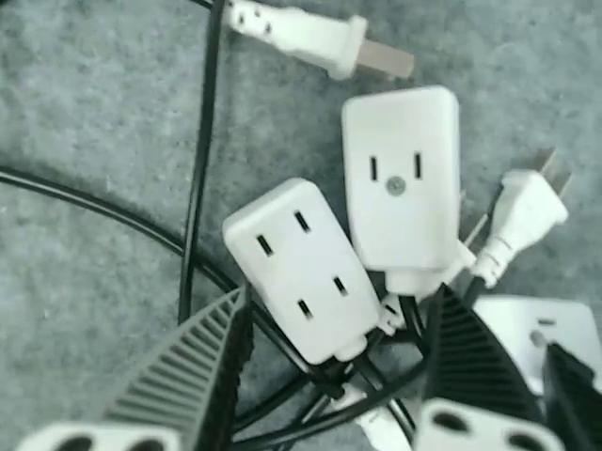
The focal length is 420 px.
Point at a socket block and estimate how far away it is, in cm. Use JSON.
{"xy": [296, 269], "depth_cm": 11.8}
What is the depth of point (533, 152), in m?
0.157
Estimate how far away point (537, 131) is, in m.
0.155
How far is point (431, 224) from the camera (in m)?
0.120
